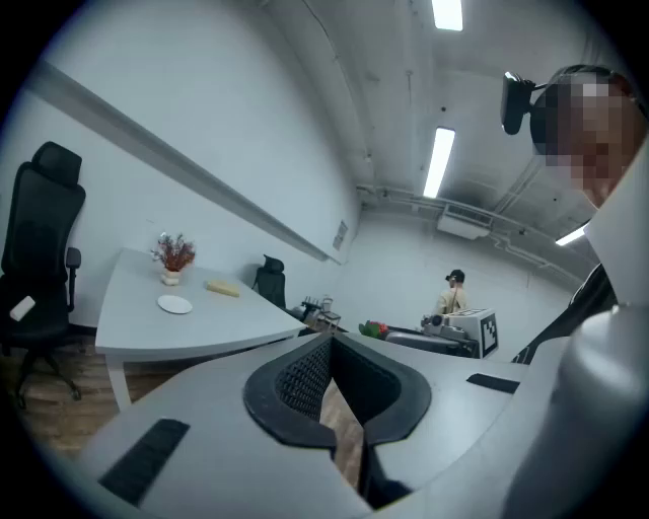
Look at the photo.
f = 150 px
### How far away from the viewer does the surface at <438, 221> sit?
258.3 centimeters

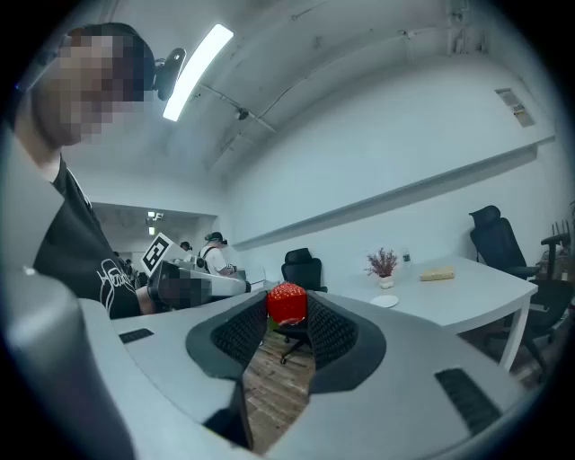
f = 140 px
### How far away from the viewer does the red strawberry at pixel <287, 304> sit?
9.7 centimeters

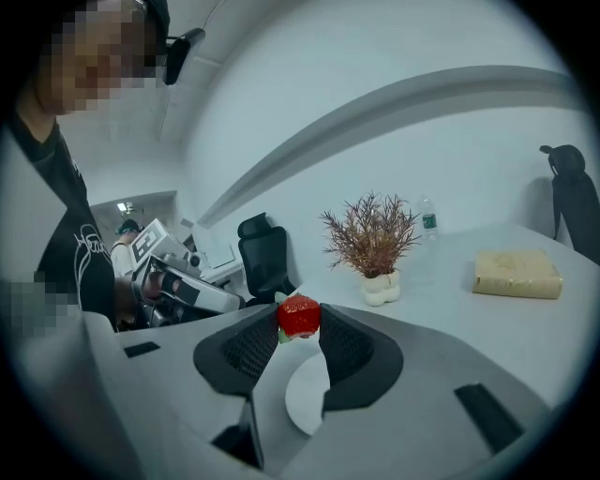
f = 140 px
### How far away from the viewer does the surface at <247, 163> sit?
97.3 centimeters

